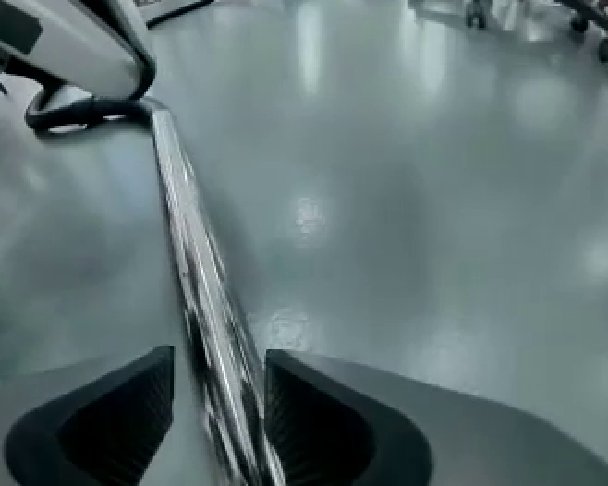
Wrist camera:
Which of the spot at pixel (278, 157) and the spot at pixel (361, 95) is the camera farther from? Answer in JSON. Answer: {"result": "spot at pixel (361, 95)"}
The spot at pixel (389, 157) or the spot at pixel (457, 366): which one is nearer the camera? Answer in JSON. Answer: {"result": "spot at pixel (457, 366)"}
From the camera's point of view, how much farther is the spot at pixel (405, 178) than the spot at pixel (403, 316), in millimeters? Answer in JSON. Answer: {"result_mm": 73}
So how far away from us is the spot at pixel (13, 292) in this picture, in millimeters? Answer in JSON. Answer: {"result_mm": 174}
